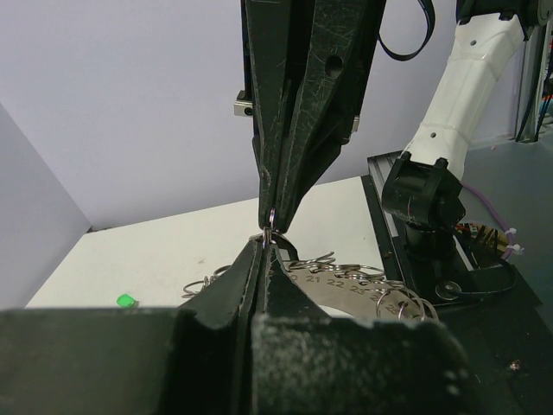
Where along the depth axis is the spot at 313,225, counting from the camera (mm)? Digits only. 626
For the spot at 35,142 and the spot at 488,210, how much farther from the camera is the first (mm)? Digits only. 245
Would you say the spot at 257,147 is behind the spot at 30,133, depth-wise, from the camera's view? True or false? False.
